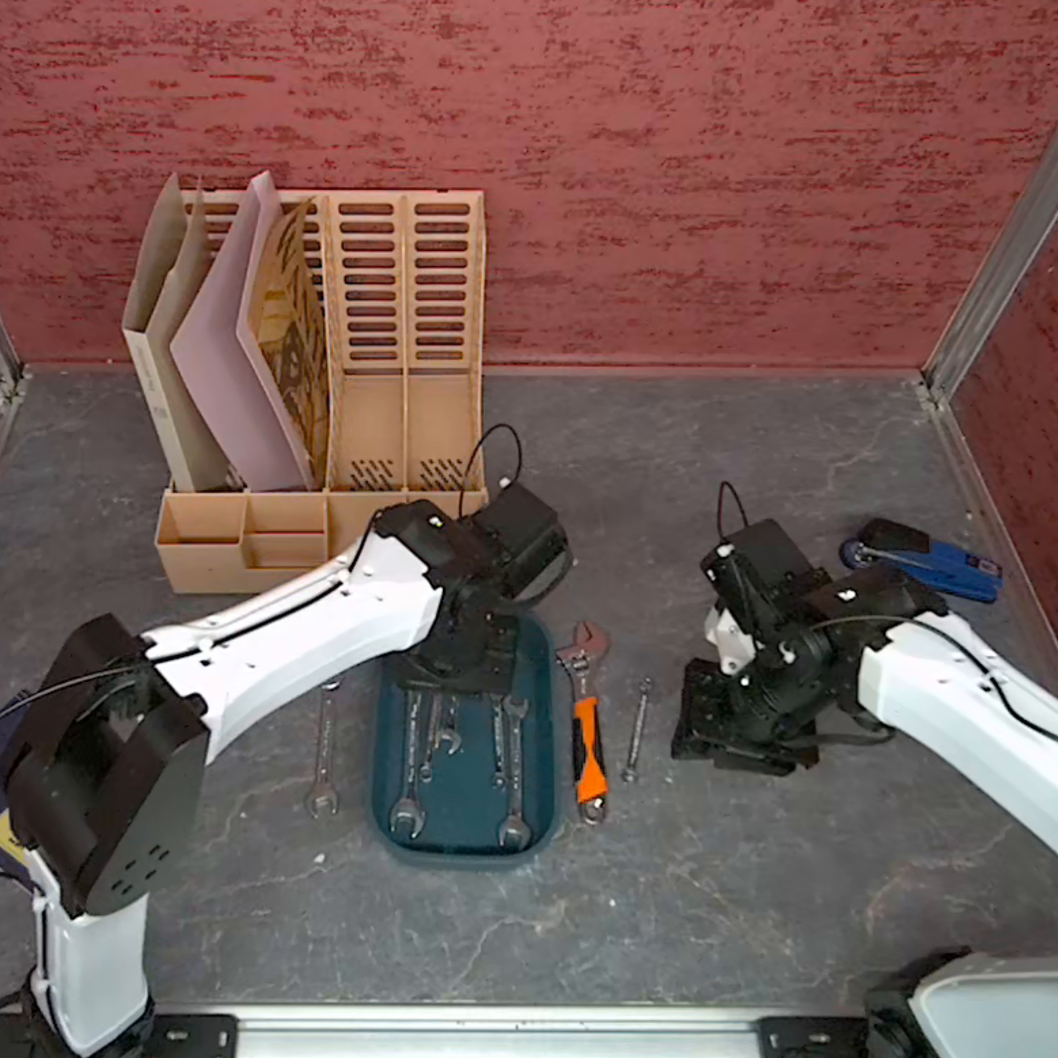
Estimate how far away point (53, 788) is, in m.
0.50
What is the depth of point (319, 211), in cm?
102.5
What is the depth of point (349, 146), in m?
1.02
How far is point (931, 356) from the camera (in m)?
1.26
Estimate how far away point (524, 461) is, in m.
1.14
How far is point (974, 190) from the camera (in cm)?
106.9
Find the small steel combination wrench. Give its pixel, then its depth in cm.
(629, 774), 90.6 cm
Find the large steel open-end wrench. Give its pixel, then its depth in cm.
(323, 787), 89.9 cm
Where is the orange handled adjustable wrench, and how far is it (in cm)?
(594, 778), 89.7 cm
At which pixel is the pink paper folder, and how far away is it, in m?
(241, 442), 0.971 m
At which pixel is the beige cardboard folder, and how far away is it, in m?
(178, 256), 0.898 m
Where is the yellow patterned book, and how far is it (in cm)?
(298, 269), 104.3 cm
